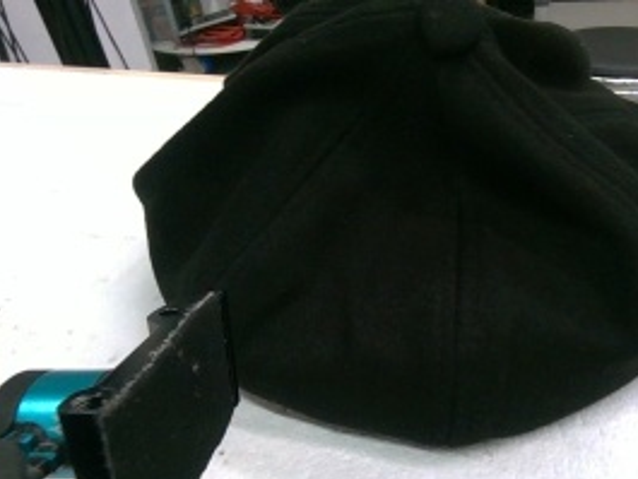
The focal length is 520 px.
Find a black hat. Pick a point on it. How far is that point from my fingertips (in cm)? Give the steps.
Where the fingertips would meet: pixel (433, 328), depth ≈ 11.2 cm
Black hat: pixel (432, 208), depth ≈ 16.5 cm
Forward = object depth - fingertip depth = 16.5 - 11.2 = 5.3 cm
Right of the fingertips ≈ 0.4 cm
Down from the fingertips ≈ -3.4 cm
Straight-line distance = √(forward² + right² + down²) = √(5.3² + 0.4² + (-3.4)²) = 6.3 cm
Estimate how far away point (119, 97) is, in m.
0.438
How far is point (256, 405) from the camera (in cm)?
18.8
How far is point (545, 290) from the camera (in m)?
0.162
